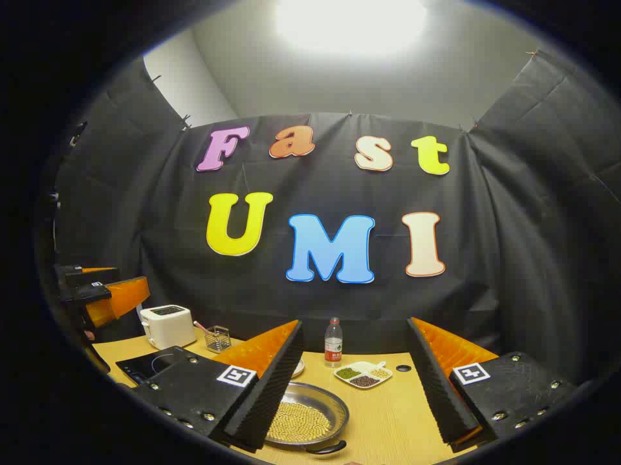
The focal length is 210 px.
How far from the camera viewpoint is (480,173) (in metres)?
0.692

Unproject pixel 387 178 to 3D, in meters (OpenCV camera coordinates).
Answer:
(0.332, -0.277, 0.845)

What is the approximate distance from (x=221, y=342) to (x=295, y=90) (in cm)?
274.4

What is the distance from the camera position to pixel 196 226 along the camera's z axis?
882mm

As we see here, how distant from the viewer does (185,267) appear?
0.828m

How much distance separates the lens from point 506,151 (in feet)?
1.763

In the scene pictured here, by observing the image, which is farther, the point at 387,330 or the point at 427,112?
the point at 427,112

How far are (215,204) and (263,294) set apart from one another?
0.514 metres

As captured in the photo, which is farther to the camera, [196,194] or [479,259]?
[196,194]

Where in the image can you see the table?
(382, 413)

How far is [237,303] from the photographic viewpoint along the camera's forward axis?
810 millimetres

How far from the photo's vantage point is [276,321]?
77.7cm

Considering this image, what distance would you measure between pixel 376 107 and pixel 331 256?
237.5 centimetres

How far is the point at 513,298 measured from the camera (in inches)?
16.69

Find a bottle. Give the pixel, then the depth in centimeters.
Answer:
[333, 342], 60.2 centimeters

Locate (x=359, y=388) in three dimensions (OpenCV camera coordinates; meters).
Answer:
(0.112, 0.520, 0.430)

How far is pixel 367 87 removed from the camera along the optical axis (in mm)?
1783

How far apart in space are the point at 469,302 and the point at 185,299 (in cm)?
122.4

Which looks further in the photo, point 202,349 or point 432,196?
point 432,196
